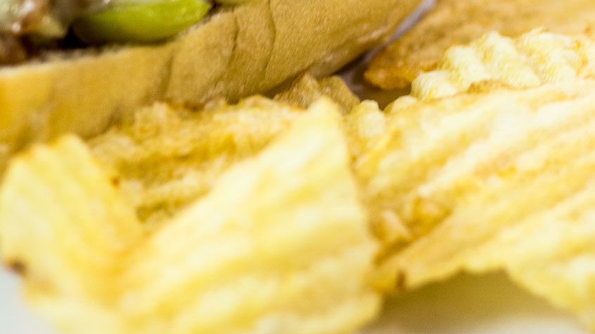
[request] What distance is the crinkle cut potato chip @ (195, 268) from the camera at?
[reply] Around 32cm.
